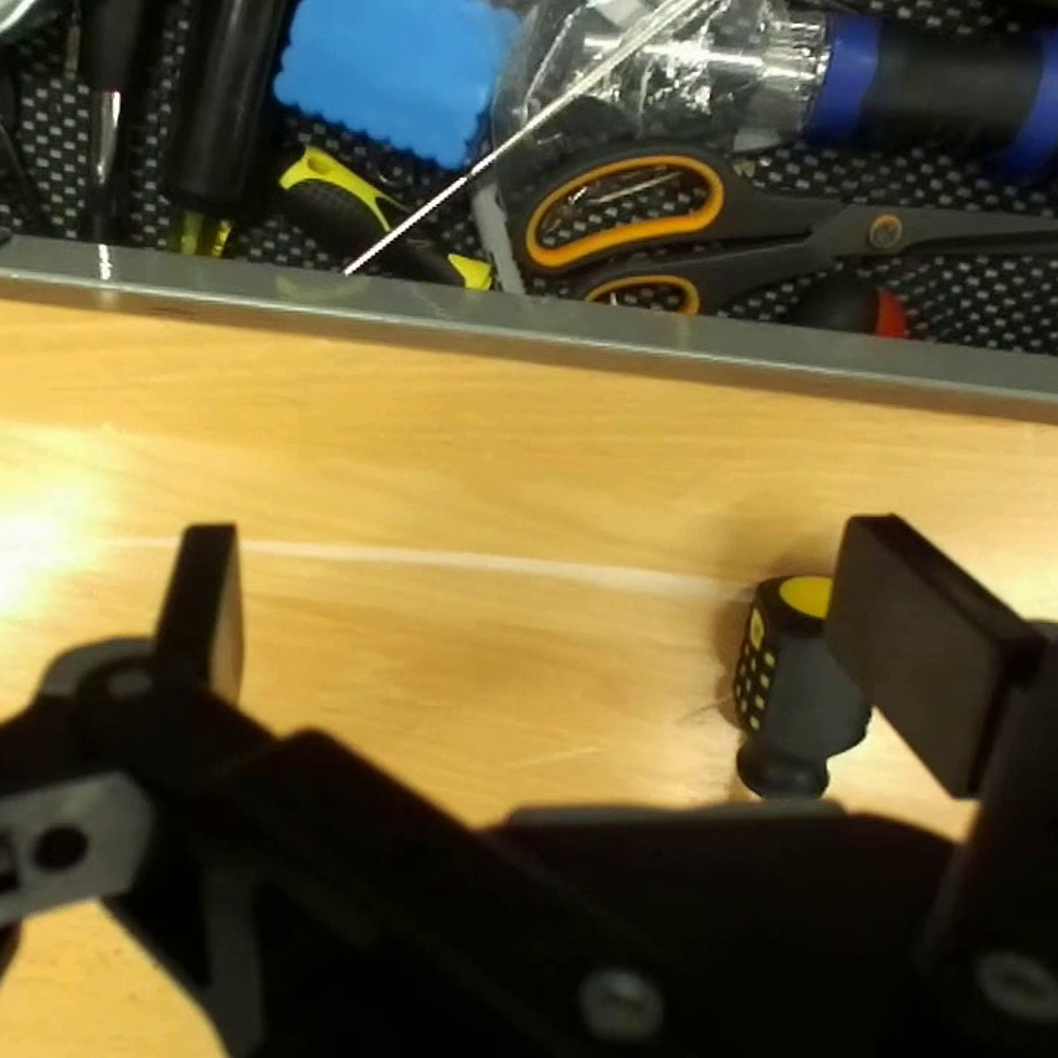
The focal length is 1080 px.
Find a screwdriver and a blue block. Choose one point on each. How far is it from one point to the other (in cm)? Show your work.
Screwdriver: at (221, 137), depth ≈ 40.6 cm
Blue block: at (390, 60), depth ≈ 39.8 cm
Offset in the image plane ≈ 6.8 cm
Depth offset = 40.6 - 39.8 = 0.8 cm
Straight-line distance = sqrt(offset in the image plane^2 + depth offset^2) = sqrt(6.8^2 + 0.8^2) = 6.8 cm
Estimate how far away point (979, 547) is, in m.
0.311
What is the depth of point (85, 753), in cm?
10.4
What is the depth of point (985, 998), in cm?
6.9
